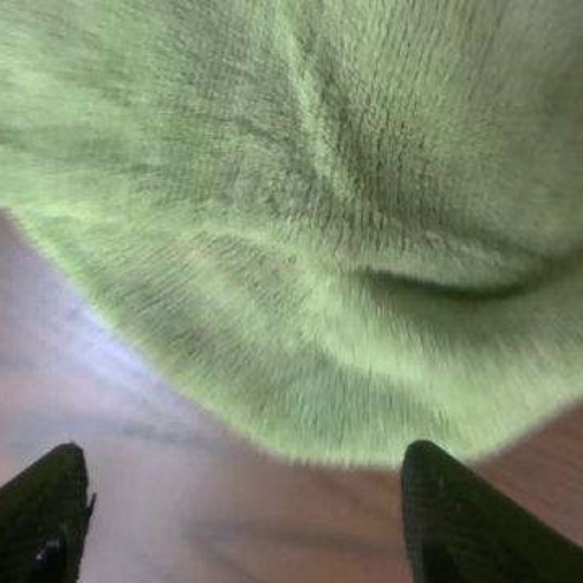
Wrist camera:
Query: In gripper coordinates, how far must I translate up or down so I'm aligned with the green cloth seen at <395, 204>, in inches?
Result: up: 1.0
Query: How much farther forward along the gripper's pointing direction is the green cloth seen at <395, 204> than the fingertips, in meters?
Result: 0.090
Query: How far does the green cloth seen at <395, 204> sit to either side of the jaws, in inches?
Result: right: 1.9
